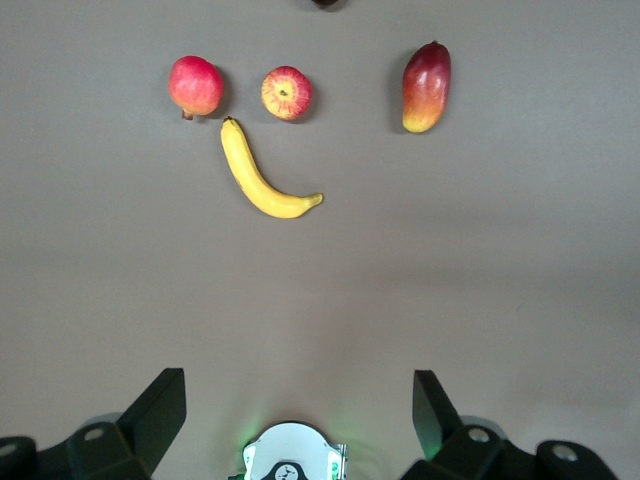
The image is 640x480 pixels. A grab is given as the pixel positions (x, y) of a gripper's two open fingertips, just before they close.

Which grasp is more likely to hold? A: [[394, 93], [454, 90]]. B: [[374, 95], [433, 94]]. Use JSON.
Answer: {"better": "A", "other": "finger_hits_object"}

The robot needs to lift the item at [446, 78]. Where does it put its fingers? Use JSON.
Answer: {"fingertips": [[395, 90], [453, 87]]}

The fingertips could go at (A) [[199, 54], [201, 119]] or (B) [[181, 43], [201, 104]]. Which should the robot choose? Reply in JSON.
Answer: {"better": "A", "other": "finger_hits_object"}

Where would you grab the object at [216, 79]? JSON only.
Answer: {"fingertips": [[190, 54], [209, 117]]}

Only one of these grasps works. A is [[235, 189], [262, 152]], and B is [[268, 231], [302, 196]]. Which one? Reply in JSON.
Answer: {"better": "A", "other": "off_balance"}

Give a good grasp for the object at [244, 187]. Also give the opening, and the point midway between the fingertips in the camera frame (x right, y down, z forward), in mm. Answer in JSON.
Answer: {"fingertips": [[243, 198], [267, 169]], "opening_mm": 60, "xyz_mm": [-108, -96, 623]}

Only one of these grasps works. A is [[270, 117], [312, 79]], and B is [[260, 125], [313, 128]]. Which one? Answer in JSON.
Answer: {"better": "A", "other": "slips"}

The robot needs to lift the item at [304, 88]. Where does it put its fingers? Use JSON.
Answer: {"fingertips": [[266, 116], [311, 72]]}

